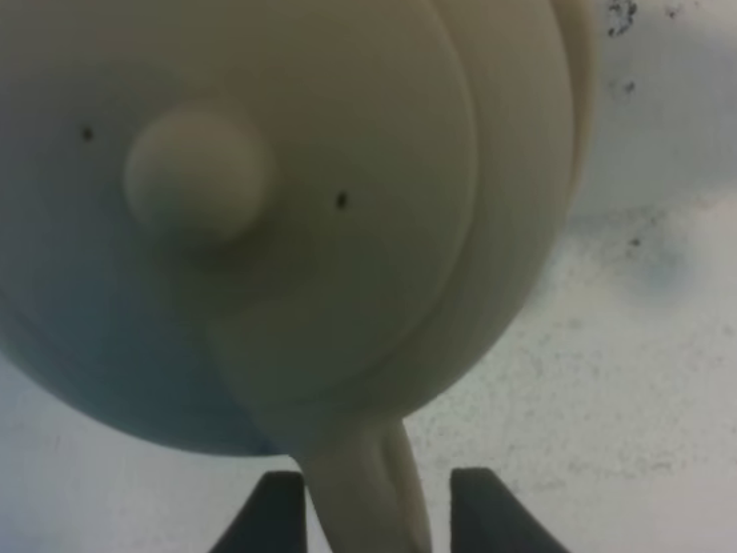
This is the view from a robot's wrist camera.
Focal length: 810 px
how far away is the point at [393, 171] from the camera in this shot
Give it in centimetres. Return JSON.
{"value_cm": 9.1}
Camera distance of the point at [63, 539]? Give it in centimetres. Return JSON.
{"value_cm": 19.1}
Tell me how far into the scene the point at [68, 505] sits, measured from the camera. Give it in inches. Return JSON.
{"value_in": 7.4}
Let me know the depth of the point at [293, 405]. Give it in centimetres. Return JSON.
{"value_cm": 10.1}
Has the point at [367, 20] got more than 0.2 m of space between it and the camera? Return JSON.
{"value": false}
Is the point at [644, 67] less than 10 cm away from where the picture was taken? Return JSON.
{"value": false}
